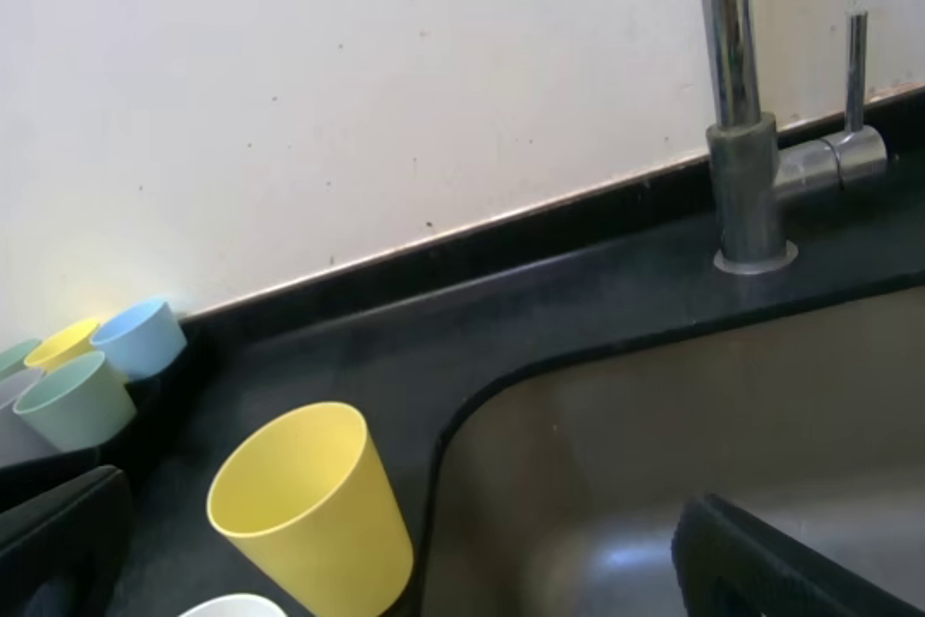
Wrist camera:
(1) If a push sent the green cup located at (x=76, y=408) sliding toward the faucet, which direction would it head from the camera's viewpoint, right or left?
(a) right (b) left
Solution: (a)
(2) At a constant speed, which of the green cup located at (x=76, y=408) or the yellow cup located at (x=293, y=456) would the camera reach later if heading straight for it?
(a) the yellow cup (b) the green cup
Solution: (b)
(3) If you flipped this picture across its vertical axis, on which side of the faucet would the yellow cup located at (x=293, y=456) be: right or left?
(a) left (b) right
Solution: (b)
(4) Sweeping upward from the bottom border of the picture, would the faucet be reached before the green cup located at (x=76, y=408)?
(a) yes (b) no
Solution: (b)
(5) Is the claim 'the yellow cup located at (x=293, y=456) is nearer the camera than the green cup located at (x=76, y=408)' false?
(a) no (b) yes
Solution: (a)
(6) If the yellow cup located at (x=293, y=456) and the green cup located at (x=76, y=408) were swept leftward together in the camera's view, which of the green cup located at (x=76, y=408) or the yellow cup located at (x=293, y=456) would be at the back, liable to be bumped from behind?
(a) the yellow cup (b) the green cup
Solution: (a)
